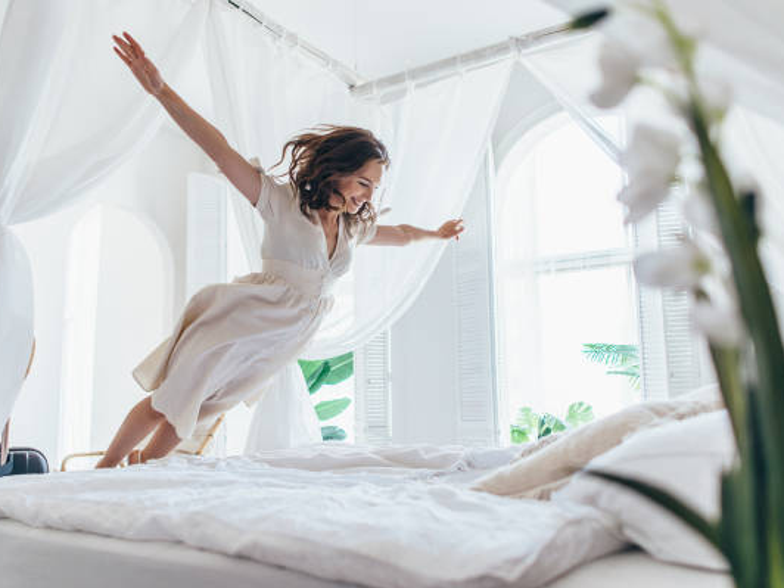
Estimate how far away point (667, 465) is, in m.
0.972
